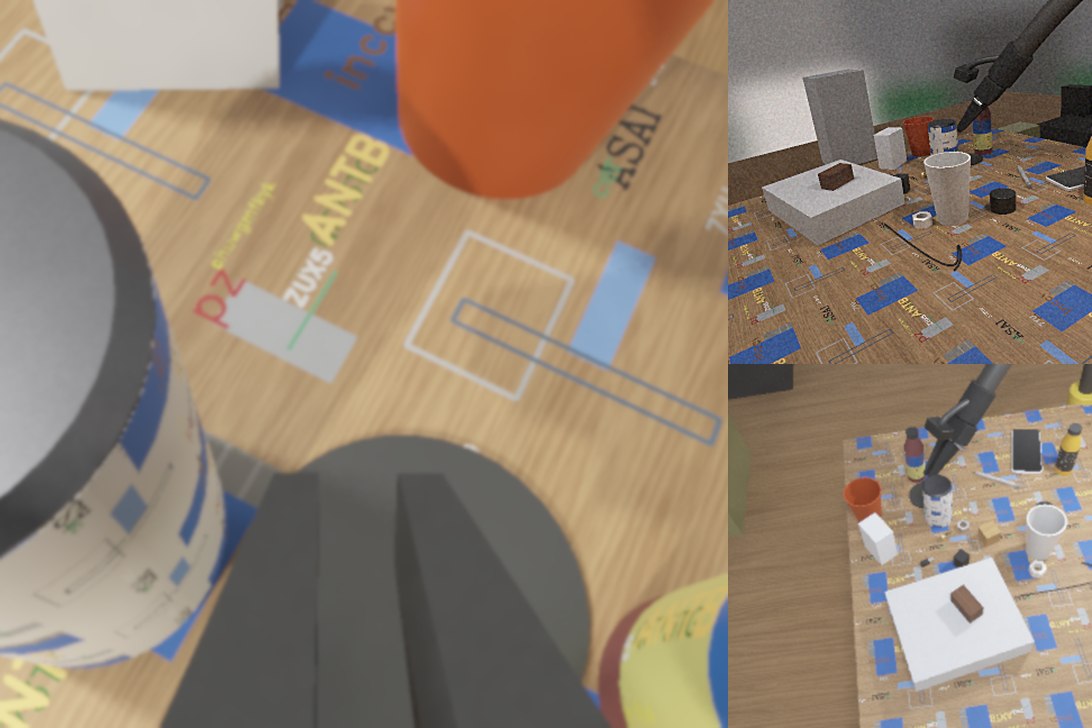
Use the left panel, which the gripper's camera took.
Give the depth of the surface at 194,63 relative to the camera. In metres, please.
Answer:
Approximately 0.249 m
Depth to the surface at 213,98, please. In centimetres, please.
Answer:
Approximately 25.9 cm
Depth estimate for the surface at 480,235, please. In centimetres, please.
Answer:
Approximately 24.6 cm
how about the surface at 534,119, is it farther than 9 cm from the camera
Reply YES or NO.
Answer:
YES
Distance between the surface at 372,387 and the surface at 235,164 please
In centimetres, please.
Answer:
Approximately 8.4 cm
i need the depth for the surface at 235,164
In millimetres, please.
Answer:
Approximately 250 mm
